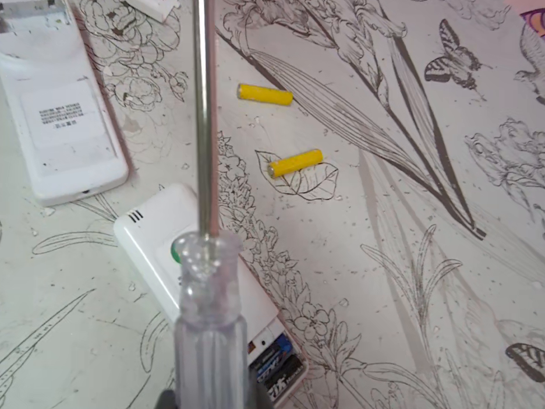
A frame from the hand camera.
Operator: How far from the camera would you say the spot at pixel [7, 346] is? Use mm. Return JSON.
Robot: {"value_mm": 183}
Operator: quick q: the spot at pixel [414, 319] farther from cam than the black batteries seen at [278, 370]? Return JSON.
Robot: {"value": true}
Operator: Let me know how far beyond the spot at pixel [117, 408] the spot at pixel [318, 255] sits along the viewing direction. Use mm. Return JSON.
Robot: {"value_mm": 81}
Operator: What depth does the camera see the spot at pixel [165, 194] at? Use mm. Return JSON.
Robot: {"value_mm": 231}
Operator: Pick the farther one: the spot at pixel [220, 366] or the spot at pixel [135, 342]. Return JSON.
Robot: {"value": "spot at pixel [135, 342]"}
